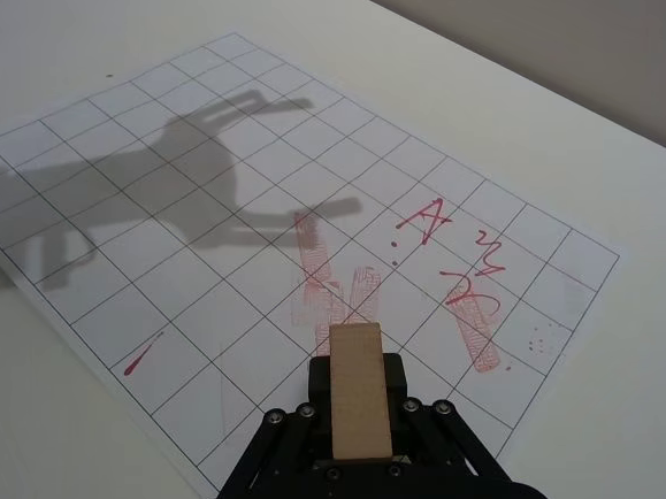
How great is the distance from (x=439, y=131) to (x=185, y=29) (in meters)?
0.189

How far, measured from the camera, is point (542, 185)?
0.242 meters

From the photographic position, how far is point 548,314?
0.659 feet

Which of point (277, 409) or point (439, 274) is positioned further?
point (439, 274)

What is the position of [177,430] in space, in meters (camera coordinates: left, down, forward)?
(0.062, 0.072, 0.181)

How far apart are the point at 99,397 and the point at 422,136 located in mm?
208

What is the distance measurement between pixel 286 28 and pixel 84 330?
23.5cm

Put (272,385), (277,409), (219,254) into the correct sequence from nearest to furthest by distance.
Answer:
1. (277,409)
2. (272,385)
3. (219,254)

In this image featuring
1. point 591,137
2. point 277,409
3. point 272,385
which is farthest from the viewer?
point 591,137

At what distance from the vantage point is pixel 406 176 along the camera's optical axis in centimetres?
24.2

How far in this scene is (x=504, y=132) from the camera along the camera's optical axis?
265mm

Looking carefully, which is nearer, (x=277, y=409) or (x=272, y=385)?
(x=277, y=409)

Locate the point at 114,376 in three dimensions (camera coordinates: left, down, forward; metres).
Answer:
(0.092, 0.054, 0.192)

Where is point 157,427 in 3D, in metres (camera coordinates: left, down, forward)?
(0.071, 0.071, 0.182)

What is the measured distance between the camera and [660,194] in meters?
0.244

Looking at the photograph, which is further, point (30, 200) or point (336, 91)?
point (336, 91)

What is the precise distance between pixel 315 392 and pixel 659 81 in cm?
27.8

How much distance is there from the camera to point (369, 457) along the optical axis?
0.128 m

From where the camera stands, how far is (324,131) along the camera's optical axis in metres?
0.260

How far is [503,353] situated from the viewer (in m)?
0.190

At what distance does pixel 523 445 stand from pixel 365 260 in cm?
10.2

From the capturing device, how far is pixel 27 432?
0.181 metres

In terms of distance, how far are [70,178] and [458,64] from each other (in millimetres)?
246
